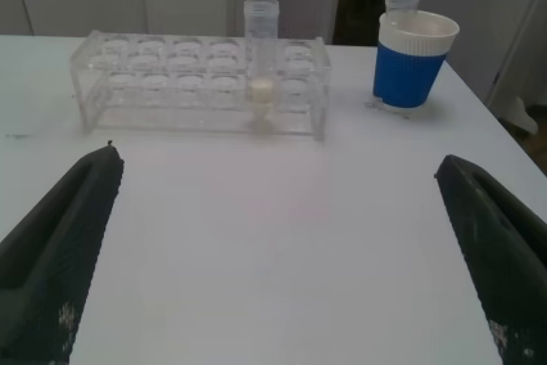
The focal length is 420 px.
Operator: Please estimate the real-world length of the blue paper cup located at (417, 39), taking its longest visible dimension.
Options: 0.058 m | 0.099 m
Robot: 0.099 m
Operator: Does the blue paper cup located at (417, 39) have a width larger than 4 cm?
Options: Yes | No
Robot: Yes
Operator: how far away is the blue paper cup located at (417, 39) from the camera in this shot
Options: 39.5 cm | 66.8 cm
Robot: 39.5 cm
